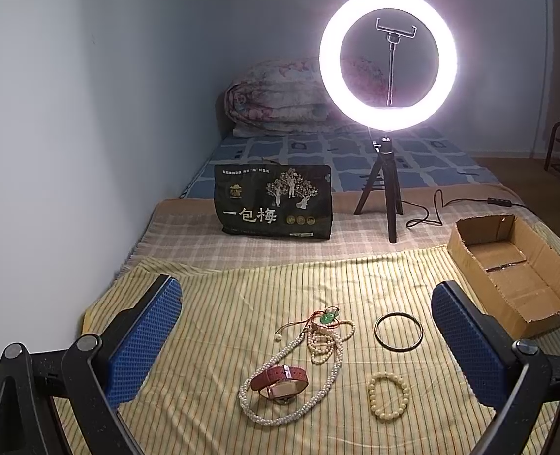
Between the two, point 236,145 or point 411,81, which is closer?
point 411,81

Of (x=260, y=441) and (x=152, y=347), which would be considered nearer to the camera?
(x=152, y=347)

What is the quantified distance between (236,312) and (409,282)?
0.287 m

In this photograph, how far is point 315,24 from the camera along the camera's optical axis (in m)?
1.415

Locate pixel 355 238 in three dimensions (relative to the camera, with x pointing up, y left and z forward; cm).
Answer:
(-2.3, -15.1, 60.1)

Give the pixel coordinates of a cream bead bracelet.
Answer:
[388, 396]

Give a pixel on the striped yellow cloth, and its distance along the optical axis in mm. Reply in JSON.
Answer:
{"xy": [214, 326], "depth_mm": 433}

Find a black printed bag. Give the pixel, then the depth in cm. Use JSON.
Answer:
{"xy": [273, 206], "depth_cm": 59.8}

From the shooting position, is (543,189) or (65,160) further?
(543,189)

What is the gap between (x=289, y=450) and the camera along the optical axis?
0.273 metres

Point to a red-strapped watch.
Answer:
(279, 383)

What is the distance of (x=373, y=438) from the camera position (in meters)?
0.271

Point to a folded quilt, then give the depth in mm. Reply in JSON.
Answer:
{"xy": [278, 98], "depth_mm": 1205}

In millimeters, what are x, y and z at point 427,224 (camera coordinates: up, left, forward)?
(1, -324, 615)

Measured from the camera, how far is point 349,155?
3.415 feet

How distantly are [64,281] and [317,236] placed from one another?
0.479 m

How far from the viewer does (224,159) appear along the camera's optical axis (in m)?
1.115

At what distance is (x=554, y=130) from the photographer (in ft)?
4.446

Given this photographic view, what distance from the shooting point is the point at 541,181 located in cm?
141.0

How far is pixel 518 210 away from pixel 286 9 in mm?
1535

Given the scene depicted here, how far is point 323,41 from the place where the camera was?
1.392ft

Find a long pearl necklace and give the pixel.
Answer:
(332, 368)

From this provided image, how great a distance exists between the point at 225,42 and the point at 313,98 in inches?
22.81
